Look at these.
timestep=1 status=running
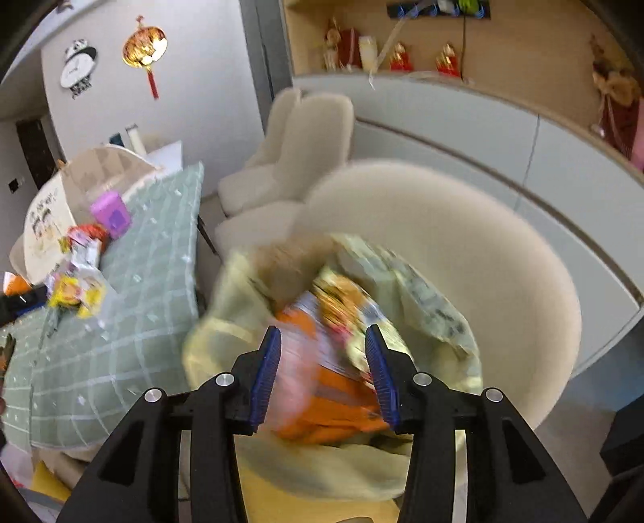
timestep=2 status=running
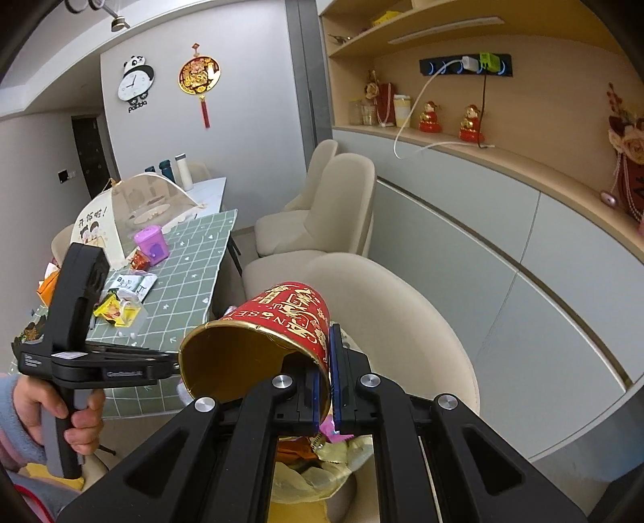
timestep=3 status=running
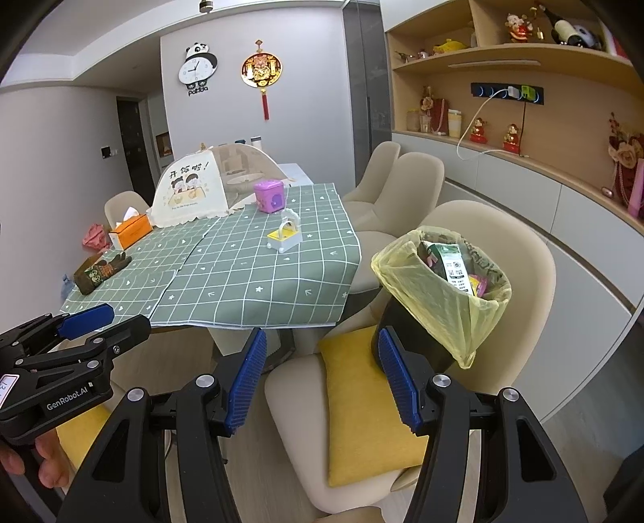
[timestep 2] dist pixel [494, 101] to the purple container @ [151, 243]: 45.5 inches
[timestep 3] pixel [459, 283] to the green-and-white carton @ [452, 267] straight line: 1.3 inches
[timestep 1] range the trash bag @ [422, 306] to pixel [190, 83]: 88.6 inches
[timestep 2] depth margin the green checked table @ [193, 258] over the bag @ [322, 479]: 16.3 inches
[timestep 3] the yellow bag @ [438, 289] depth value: 12.8 inches
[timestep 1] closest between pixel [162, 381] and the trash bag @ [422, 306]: the trash bag @ [422, 306]
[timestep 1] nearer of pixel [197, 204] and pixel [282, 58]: pixel [197, 204]
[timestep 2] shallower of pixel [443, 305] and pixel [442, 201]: pixel [442, 201]
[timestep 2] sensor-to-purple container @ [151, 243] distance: 22.0 inches
